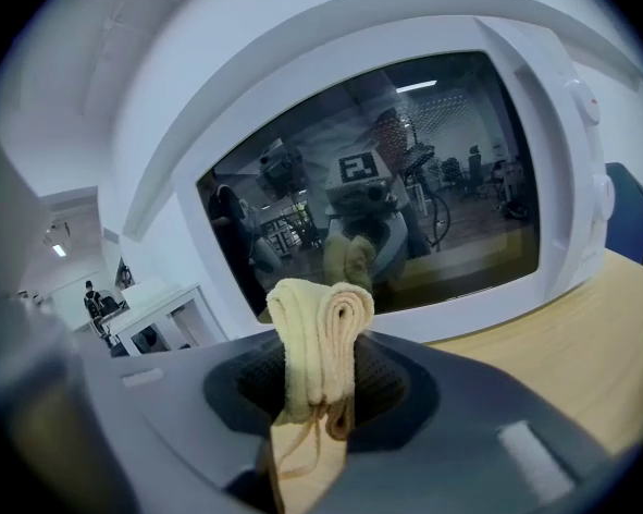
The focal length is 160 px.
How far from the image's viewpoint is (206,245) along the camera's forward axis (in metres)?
0.16

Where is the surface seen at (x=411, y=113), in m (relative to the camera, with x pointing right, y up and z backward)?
(0.055, 0.087, -0.072)

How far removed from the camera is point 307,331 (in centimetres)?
8.9

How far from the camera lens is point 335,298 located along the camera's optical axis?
94 millimetres

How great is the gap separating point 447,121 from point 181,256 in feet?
4.42

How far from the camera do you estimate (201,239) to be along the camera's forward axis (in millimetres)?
156

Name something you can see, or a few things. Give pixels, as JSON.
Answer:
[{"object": "control knobs", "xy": [592, 105]}]

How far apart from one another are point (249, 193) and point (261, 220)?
25 millimetres

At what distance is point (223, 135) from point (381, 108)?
0.408 feet

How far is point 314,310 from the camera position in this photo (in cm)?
9.3

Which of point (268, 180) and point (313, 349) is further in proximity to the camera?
point (268, 180)

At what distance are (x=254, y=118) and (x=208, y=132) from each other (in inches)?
2.16

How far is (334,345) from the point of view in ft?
0.29

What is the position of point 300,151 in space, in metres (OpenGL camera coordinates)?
(-0.015, 0.072, -0.100)

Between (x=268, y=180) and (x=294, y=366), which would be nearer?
(x=294, y=366)

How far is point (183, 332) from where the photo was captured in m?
1.37

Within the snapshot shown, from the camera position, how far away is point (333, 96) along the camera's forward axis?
79mm
